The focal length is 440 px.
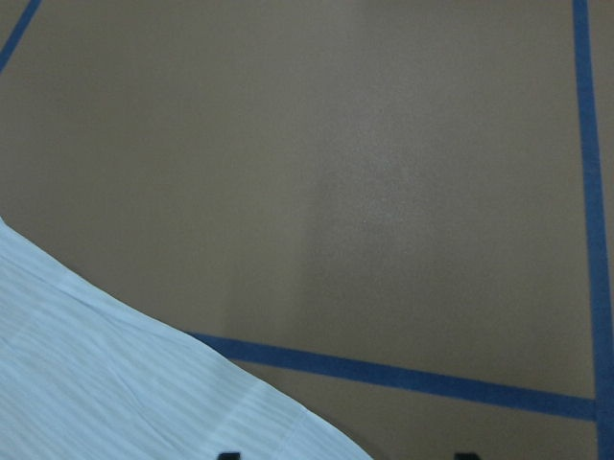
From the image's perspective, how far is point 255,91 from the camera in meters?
0.291

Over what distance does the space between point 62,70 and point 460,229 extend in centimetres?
28.8

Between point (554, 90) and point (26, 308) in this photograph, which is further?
point (554, 90)

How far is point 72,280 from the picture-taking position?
0.249 m

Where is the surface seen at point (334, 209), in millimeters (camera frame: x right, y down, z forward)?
(15, -11, 254)

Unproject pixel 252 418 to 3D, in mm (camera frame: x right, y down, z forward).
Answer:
(-27, 91, 213)

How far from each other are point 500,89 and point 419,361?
17.6 centimetres

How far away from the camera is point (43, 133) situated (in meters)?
0.291

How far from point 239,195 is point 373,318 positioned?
4.15 inches

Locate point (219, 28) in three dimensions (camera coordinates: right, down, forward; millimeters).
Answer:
(-63, -143, 315)

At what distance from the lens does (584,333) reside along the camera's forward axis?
218 mm

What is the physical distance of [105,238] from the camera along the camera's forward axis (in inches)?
10.16

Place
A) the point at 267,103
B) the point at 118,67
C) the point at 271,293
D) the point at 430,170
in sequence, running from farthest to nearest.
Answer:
the point at 118,67 → the point at 267,103 → the point at 430,170 → the point at 271,293

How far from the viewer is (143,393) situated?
22.2cm

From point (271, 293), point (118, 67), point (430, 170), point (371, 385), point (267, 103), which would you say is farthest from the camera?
point (118, 67)

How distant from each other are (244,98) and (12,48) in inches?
7.24

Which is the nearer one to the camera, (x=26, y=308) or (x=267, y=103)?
(x=26, y=308)

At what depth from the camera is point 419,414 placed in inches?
8.26

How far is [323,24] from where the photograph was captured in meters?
0.309

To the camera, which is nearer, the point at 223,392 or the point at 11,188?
the point at 223,392

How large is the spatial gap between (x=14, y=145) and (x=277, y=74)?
17.8 cm

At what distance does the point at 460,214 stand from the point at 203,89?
182 mm

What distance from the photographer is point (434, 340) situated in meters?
0.222
